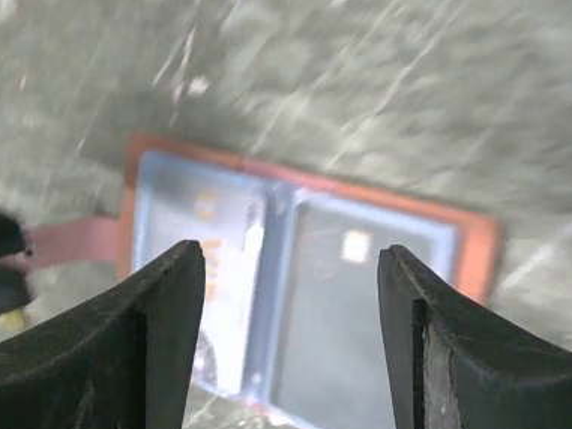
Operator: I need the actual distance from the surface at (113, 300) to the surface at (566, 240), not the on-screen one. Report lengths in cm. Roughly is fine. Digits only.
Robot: 14
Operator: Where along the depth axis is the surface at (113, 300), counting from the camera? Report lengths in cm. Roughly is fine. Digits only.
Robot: 11
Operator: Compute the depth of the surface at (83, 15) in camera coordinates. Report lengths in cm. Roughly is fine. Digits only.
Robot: 26
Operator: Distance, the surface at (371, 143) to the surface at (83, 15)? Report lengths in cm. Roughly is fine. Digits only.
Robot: 15
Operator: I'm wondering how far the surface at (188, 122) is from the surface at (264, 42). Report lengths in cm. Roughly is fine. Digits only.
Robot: 5
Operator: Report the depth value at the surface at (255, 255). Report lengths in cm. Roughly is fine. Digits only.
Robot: 23
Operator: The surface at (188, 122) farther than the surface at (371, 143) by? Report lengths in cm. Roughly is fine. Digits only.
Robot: 4
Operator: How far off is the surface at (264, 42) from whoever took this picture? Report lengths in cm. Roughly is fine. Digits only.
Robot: 22
